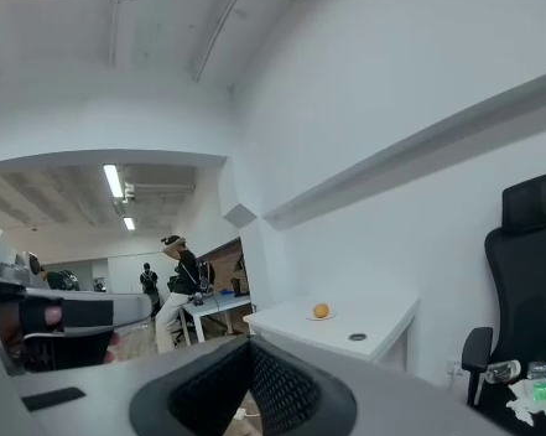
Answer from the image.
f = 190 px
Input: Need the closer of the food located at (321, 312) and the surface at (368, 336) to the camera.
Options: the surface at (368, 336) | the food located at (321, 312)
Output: the surface at (368, 336)
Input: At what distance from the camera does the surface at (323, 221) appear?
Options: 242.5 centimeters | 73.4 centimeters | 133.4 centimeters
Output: 133.4 centimeters
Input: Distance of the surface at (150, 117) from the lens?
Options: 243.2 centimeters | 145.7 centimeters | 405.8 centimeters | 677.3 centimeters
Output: 145.7 centimeters
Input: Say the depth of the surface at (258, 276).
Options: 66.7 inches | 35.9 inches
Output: 66.7 inches
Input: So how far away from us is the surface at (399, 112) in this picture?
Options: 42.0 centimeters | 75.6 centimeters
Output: 75.6 centimeters
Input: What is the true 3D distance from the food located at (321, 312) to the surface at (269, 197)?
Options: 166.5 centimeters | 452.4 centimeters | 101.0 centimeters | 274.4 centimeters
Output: 101.0 centimeters
